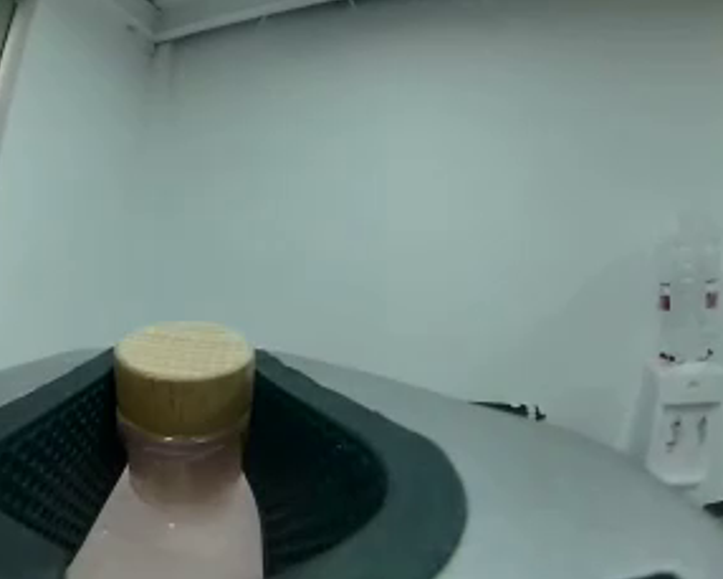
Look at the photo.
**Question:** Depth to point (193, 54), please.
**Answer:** 81.4 in

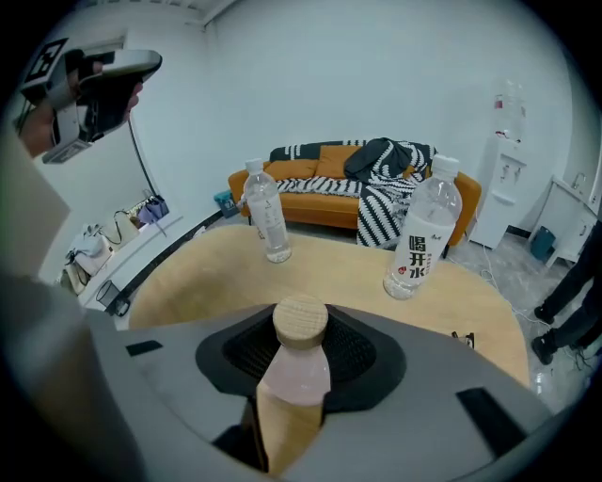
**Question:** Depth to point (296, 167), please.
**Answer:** 46.1 in

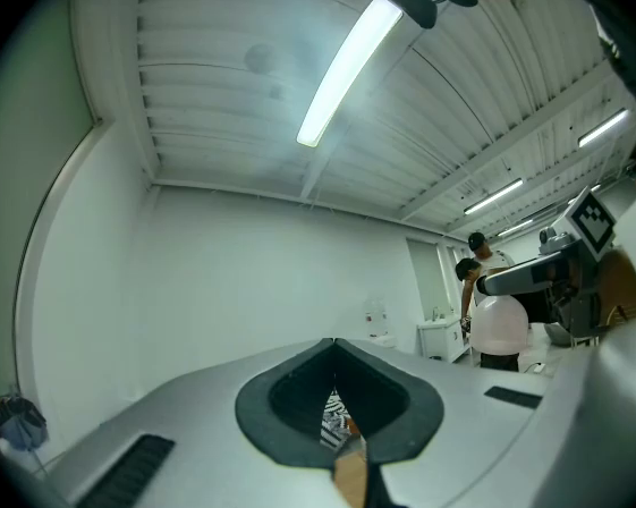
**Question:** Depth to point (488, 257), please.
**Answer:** 48.2 in

